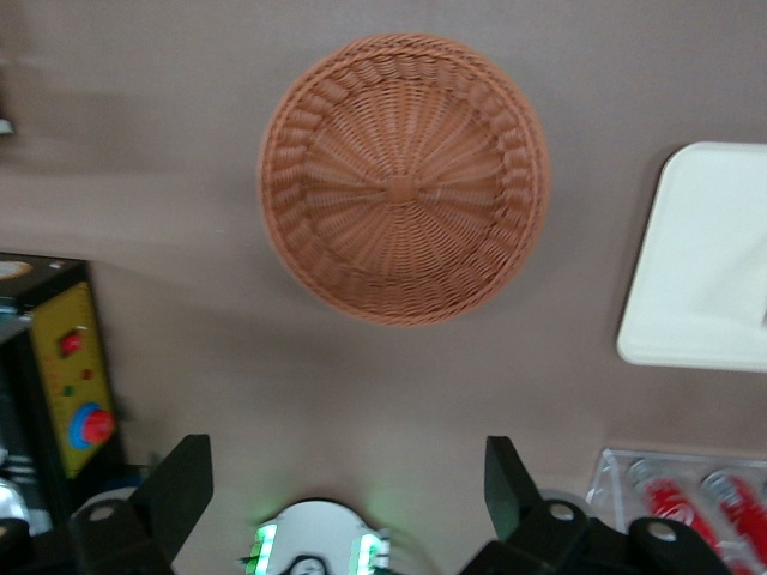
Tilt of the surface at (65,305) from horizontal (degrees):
87
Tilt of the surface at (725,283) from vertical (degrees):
90
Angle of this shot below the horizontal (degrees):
67
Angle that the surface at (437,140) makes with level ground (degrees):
3
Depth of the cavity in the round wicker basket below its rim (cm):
4.3
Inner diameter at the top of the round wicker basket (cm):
27.4
